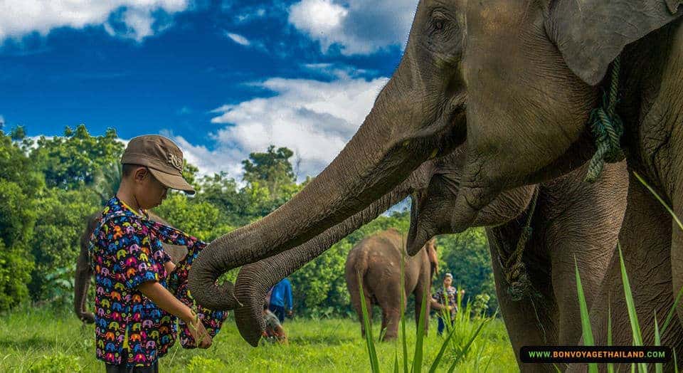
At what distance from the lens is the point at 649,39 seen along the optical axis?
2004mm

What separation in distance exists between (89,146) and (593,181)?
51.0 metres

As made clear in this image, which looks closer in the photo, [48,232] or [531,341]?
[531,341]

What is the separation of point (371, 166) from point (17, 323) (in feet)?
33.6

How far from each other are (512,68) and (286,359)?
5482mm

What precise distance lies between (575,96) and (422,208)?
1.07 meters

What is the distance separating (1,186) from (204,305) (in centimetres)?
1759

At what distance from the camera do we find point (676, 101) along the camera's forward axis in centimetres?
193

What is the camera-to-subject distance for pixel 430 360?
22.9 feet

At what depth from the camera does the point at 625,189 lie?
339 centimetres

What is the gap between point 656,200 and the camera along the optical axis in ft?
7.72

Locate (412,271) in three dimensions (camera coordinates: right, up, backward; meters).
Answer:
(1.33, -1.59, -14.69)

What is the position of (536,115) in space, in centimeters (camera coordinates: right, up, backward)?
(54, 19, -215)

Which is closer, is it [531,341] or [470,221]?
[470,221]

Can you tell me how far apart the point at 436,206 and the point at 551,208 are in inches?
26.4

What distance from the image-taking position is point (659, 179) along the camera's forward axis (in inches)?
84.0

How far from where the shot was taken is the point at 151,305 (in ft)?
11.2

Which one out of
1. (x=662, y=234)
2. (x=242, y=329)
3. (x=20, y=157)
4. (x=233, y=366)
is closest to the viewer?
(x=662, y=234)

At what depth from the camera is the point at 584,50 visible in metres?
1.99

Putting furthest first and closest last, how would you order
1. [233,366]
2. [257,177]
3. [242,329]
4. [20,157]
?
[257,177] → [20,157] → [233,366] → [242,329]

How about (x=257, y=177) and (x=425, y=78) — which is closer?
(x=425, y=78)

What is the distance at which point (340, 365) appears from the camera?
249 inches

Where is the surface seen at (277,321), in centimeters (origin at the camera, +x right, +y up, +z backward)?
(-86, -183, -1061)
